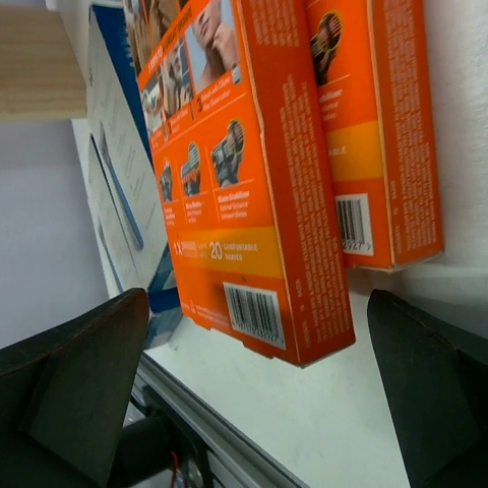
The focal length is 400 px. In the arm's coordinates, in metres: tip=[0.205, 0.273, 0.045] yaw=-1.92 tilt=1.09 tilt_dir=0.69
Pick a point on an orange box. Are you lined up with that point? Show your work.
Orange box: pixel (368, 51)
Spot straight below the gripper: (251, 293)
Gap right in the picture ≈ 0.028 m
Gap up in the picture ≈ 0.081 m
Picture right, in the arm's axes = (cos(yaw), sin(yaw)) = (cos(-1.92), sin(-1.92)) = (-0.342, -0.940)
Picture up, in the arm's axes = (-sin(yaw), cos(yaw)) = (0.940, -0.342)
Move = gap right × picture right + gap up × picture up = 0.028 × (-0.342, -0.940) + 0.081 × (0.940, -0.342) = (0.067, -0.054) m
Target = tip + move = (0.205, 0.273) + (0.067, -0.054) = (0.272, 0.219) m
Distance to move = √(0.067² + (-0.054)²) = 0.086 m
Lined up (within 0.02 m)? 0.086 ≥ 0.02, so no
